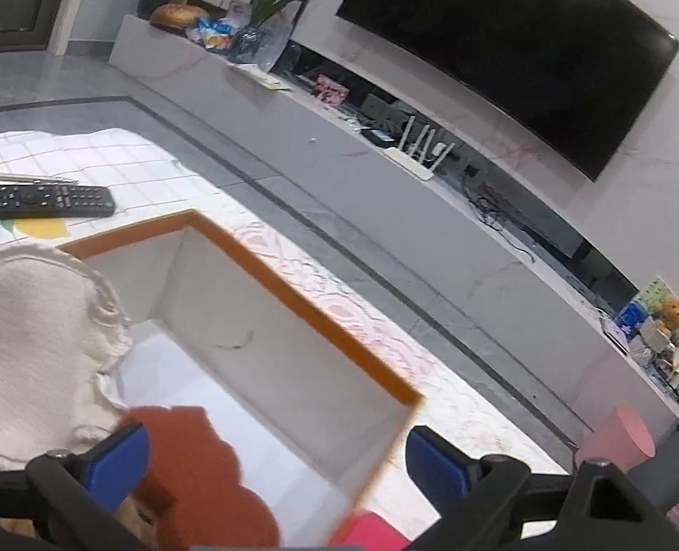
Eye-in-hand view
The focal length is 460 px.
Given 4.2 feet, is point 52,40 nearer the camera than that? (Y/N) Answer: N
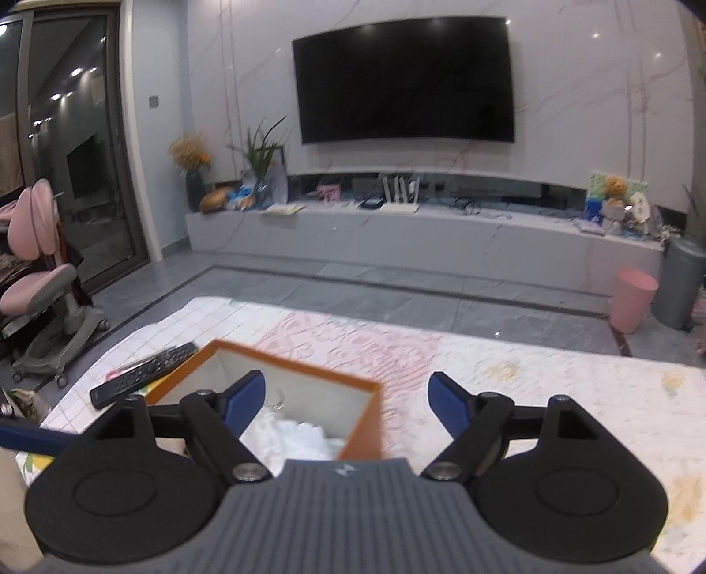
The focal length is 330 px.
Given 12 feet, is point 112,207 nearer the camera than that? (Y/N) Answer: Y
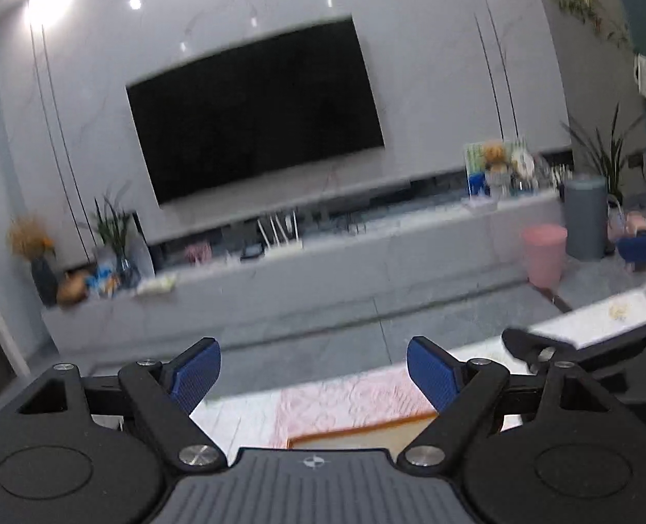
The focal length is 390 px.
Given 2.3 feet, is point 557,284 nearer the camera than that? (Y/N) Answer: N
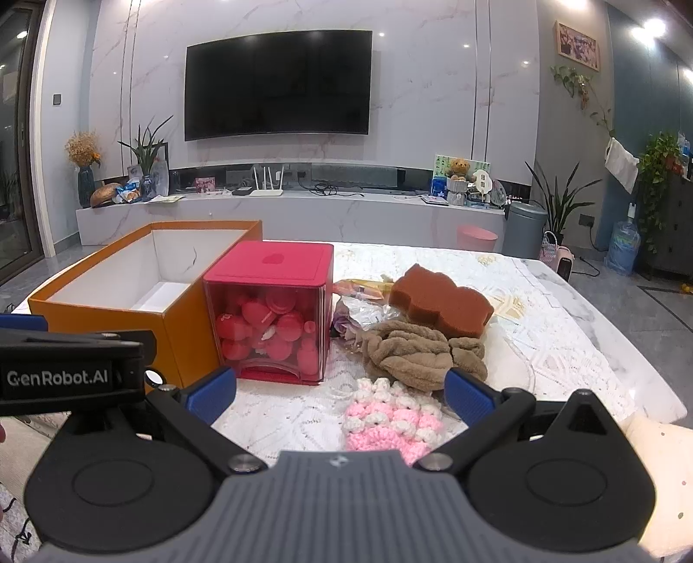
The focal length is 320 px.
Given 2.1 feet, is point 600,327 nearer the camera than that? (Y/N) Answer: Y
